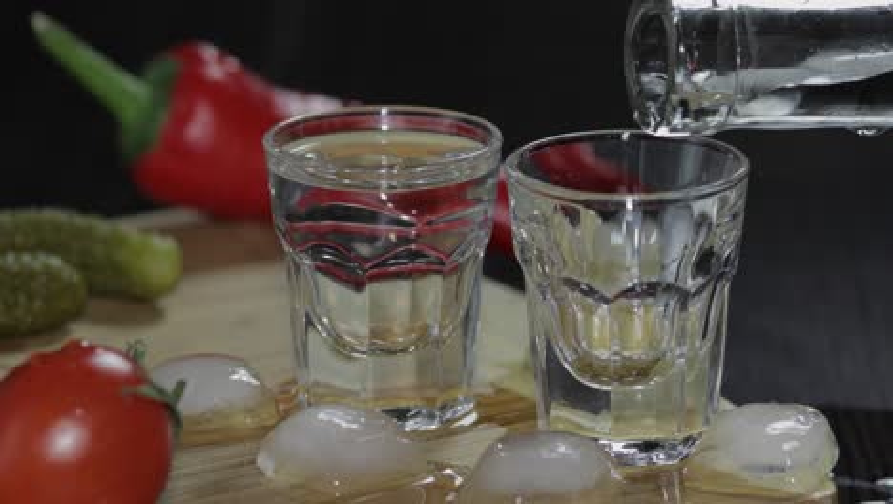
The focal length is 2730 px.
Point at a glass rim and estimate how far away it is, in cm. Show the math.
Position in the image: (390, 111)
Edges: (264, 136), (500, 142)
Apparent size = sqrt((500 - 264)**2 + (142 - 136)**2) = 236 px
True size ~ 4.8 cm
Depth = focal length * true size / apparent size = 2730 * 4.8 / 236 = 55.5 cm
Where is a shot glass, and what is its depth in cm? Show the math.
Position in the image: (628, 281)
Edges: (621, 132), (636, 464)
Apparent size = sqrt((636 - 621)**2 + (464 - 132)**2) = 332 px
True size ~ 6.5 cm
Depth = focal length * true size / apparent size = 2730 * 6.5 / 332 = 53.4 cm
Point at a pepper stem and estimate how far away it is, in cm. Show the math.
Position in the image: (94, 71)
Edges: (31, 16), (144, 113)
Apparent size = sqrt((144 - 31)**2 + (113 - 16)**2) = 149 px
True size ~ 3.9 cm
Depth = focal length * true size / apparent size = 2730 * 3.9 / 149 = 71.5 cm
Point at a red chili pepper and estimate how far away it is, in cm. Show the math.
Position in the image: (203, 123)
Edges: (37, 37), (609, 180)
Apparent size = sqrt((609 - 37)**2 + (180 - 37)**2) = 590 px
True size ~ 15.6 cm
Depth = focal length * true size / apparent size = 2730 * 15.6 / 590 = 72.2 cm
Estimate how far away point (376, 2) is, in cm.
87.6
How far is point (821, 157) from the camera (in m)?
0.751
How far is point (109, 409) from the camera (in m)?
0.503
